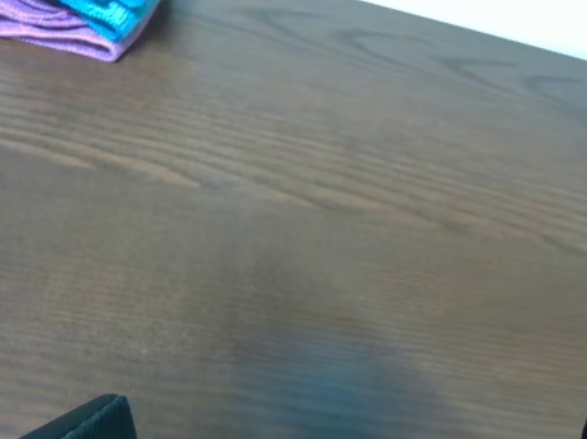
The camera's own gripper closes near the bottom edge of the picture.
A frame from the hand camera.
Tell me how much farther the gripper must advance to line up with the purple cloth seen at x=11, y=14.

Estimated 0.307 m.

